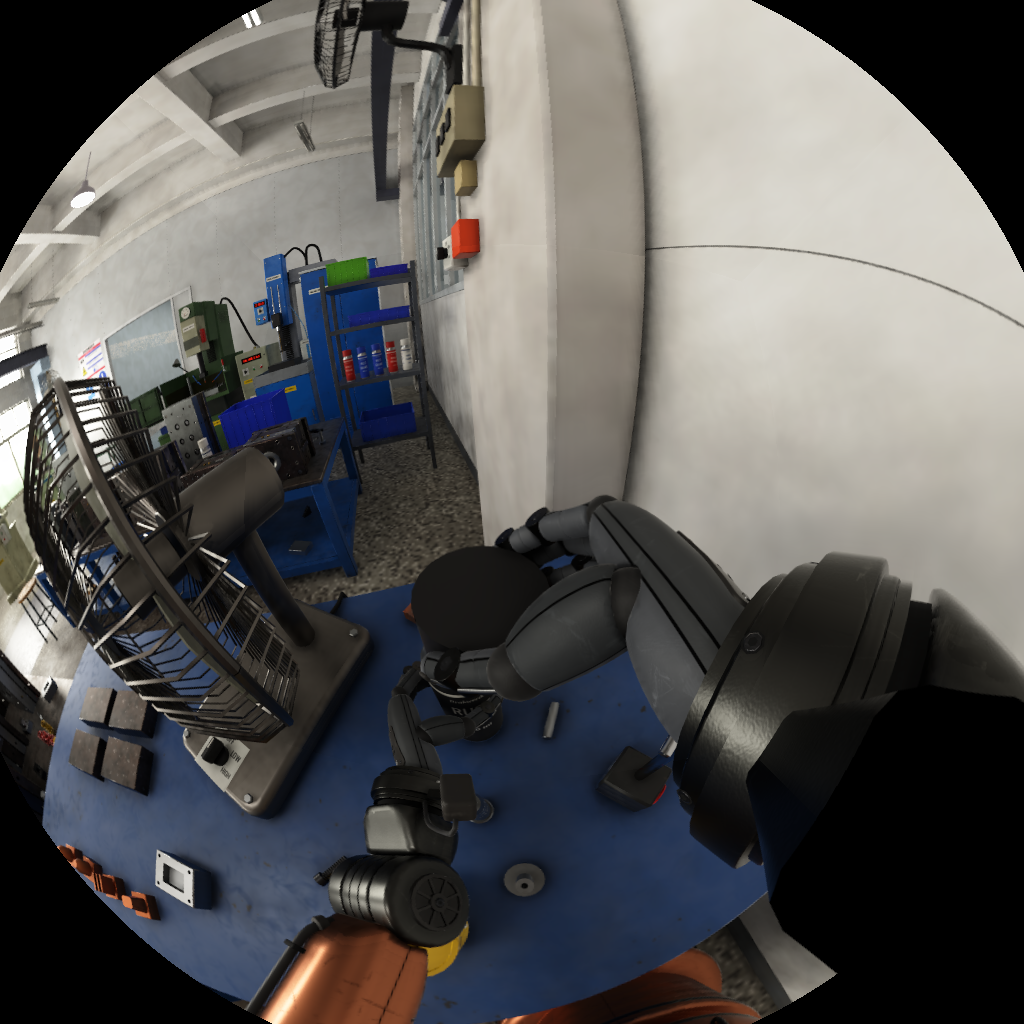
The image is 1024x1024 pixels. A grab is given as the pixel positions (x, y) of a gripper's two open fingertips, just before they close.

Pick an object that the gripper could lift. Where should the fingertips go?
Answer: [[192, 856], [197, 911]]

